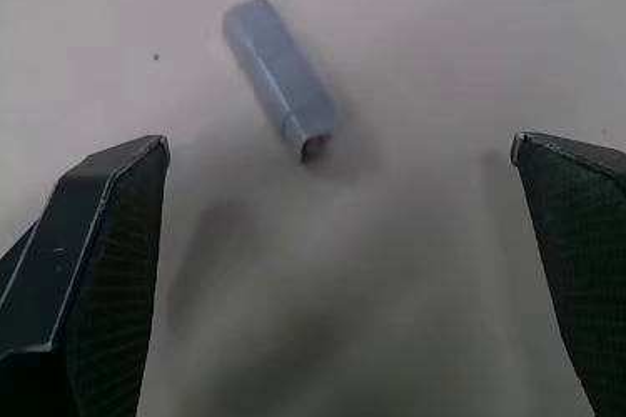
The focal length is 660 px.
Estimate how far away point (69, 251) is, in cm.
6.6
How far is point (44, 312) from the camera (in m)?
0.060
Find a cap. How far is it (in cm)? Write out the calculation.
Location: (282, 75)
Endpoints: (256, 93), (309, 61)
Span in pixels = √((309 − 256)² + (93 − 61)²) = 62 px
Actual span ≈ 1.2 cm
Distance = focal length × actual span / span in pixels = 660 × 1.2 / 62 = 12.8 cm
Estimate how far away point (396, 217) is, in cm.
11.4
